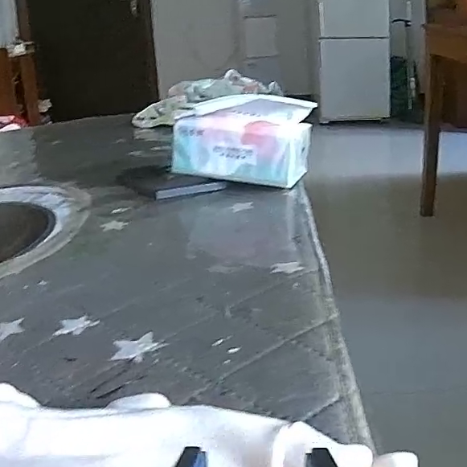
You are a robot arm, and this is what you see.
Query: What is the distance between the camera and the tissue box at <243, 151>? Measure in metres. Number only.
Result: 0.544
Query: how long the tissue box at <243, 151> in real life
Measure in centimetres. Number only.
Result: 13.2
